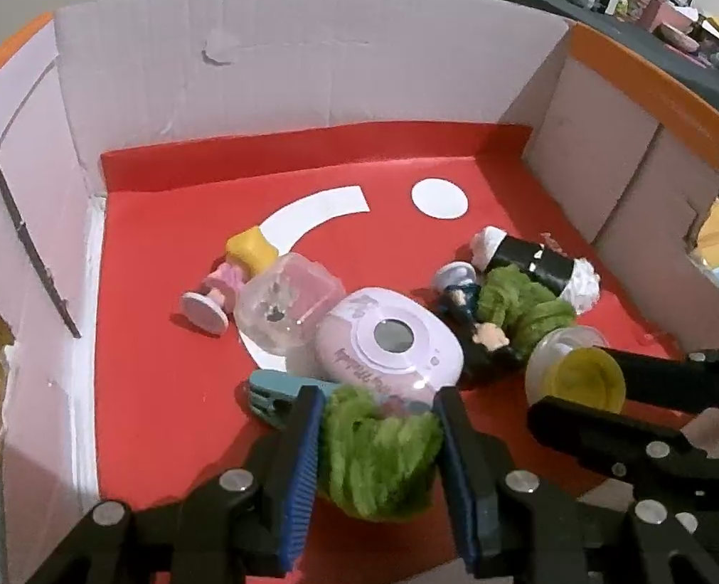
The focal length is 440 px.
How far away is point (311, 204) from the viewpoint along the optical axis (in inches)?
8.43

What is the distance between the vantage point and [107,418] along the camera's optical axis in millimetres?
132

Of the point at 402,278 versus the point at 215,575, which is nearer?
the point at 215,575

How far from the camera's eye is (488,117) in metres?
0.237

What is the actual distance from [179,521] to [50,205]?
133 millimetres

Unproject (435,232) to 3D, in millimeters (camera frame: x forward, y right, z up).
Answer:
(214, 38, 30)

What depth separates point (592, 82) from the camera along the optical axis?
0.198m

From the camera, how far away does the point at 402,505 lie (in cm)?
9.5

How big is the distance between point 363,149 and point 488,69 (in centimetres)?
8.5

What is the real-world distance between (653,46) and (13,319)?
1105mm

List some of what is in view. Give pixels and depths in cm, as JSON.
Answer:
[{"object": "teal clip", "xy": [272, 397], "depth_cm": 13.6}, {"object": "fuzzy green toy", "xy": [375, 454], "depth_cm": 9.6}, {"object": "cardboard box", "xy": [307, 52], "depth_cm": 18.2}, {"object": "yellow-lidded tub", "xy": [581, 380], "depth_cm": 13.3}]

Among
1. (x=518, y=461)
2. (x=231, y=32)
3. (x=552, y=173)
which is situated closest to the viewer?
(x=518, y=461)

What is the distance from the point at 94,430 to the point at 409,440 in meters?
0.110

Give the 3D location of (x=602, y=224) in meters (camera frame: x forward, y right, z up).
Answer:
(0.215, 0.135, 0.038)

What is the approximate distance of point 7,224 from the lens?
10.0 cm

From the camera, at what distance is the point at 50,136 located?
13.4 centimetres

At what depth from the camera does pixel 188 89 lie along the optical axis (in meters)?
0.174

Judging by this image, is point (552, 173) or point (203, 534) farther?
point (552, 173)
